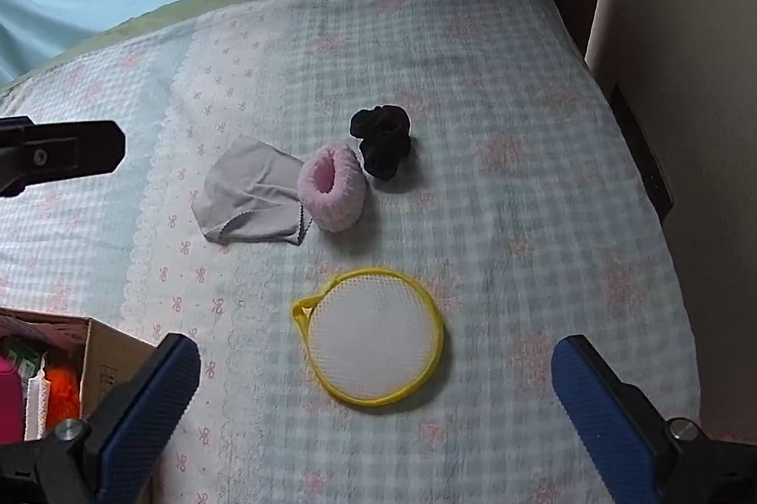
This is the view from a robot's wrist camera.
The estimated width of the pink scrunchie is 5.8 centimeters.
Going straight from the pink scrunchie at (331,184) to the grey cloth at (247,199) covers 10.3 centimeters.
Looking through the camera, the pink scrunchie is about 36.3 centimeters away.
